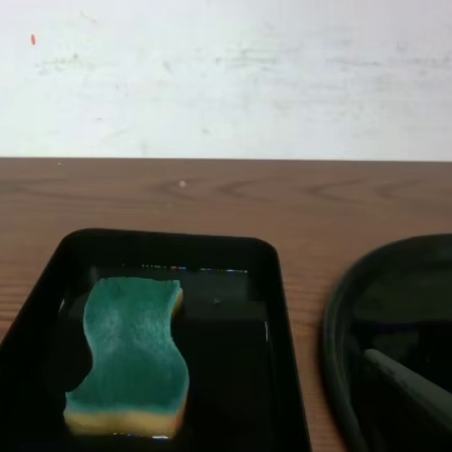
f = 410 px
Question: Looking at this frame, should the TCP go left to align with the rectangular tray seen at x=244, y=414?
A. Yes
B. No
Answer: B.

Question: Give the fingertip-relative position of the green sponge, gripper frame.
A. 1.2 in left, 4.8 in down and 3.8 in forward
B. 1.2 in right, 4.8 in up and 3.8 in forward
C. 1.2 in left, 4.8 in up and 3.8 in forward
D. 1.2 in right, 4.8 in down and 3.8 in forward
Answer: A.

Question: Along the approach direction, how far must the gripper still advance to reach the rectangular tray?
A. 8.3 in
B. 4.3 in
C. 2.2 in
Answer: B.

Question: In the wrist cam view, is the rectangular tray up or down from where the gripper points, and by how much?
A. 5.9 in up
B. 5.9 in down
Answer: B.

